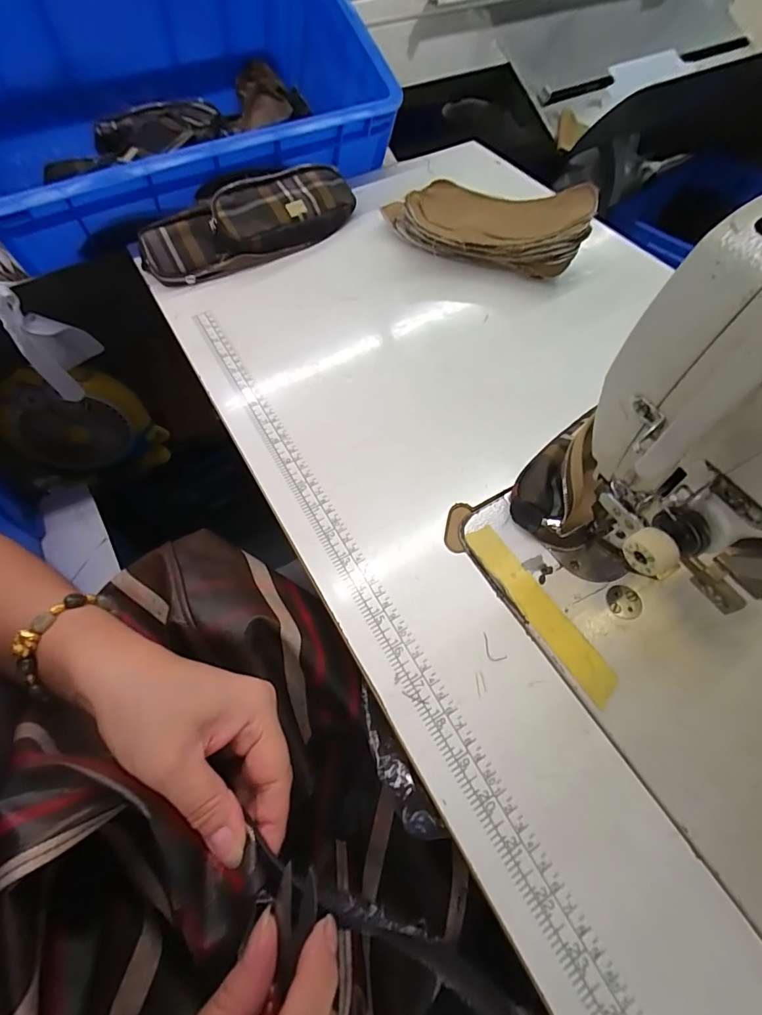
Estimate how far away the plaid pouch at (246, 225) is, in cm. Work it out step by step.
Edge pixels: (139, 258), (351, 188)
Real size ≈ 26.0 cm
Apparent size = √((351 − 139)² + (258 − 188)²) = 223 px
Focal length ≈ 430 px
Depth = focal length × real size / apparent size = 430 × 26.0 / 223 = 50.1 cm
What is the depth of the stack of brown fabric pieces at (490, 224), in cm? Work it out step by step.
Edge pixels: (382, 213), (593, 219)
Real size ≈ 24.5 cm
Apparent size = √((593 − 382)² + (219 − 213)²) = 211 px
Depth = focal length × real size / apparent size = 430 × 24.5 / 211 = 49.9 cm
